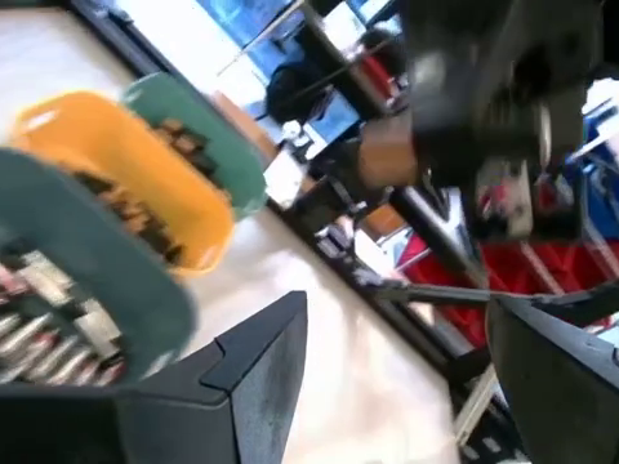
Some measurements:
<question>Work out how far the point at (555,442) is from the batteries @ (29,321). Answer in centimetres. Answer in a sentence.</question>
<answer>The distance of the point at (555,442) from the batteries @ (29,321) is about 28.1 cm.</answer>
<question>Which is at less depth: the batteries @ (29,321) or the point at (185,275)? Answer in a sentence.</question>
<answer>Between the batteries @ (29,321) and the point at (185,275), the one more in the foreground is the batteries @ (29,321).</answer>
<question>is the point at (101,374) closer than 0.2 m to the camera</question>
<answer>no</answer>
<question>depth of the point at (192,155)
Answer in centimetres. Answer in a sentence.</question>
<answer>The range from the camera to the point at (192,155) is 44.6 cm.</answer>
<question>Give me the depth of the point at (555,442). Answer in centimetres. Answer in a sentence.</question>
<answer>The range from the camera to the point at (555,442) is 6.9 cm.</answer>
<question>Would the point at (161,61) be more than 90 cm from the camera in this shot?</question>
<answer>no</answer>
